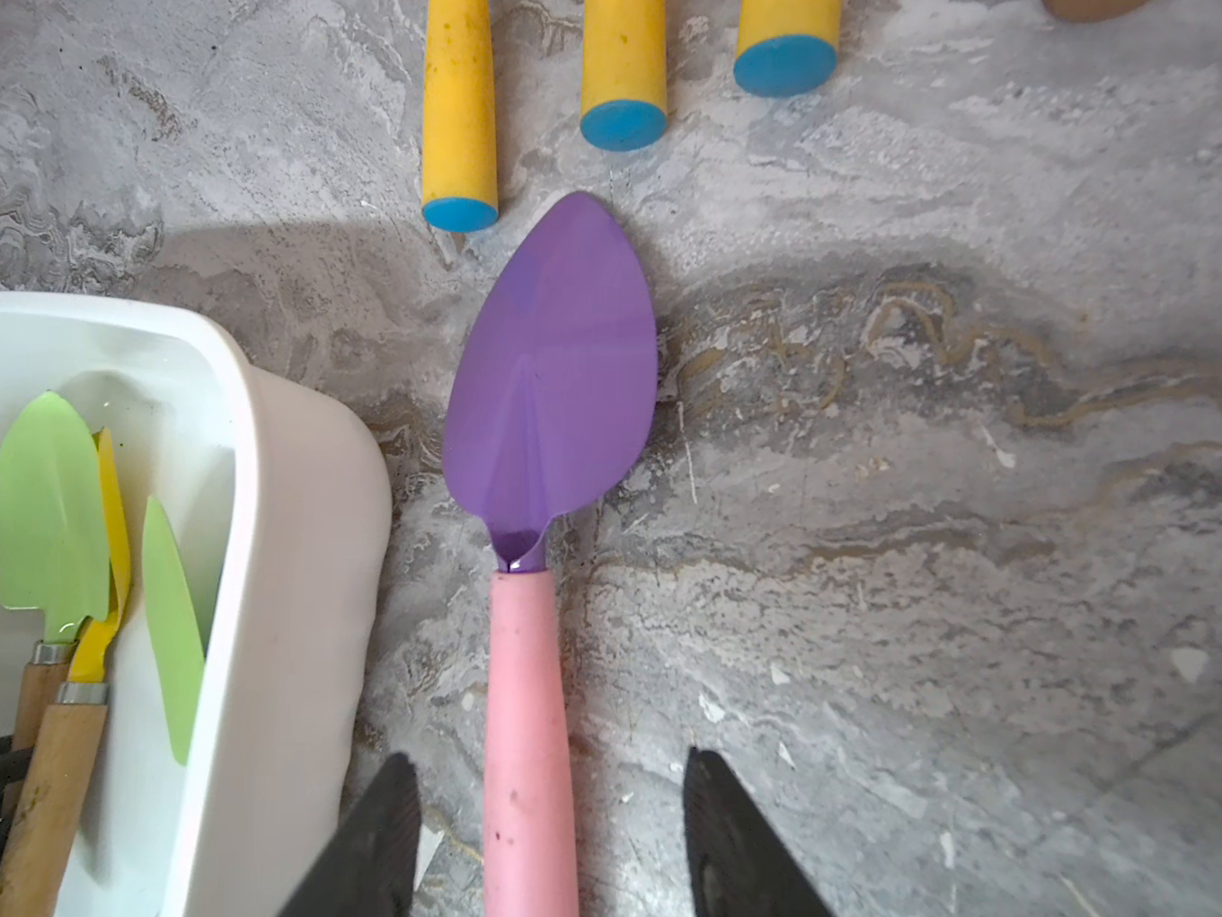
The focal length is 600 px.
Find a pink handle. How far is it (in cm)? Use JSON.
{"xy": [529, 880], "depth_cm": 14.8}
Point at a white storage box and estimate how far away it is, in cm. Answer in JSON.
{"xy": [260, 460], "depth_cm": 14.3}
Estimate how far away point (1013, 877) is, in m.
0.126
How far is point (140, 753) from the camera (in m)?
0.259
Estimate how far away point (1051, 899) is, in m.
0.122
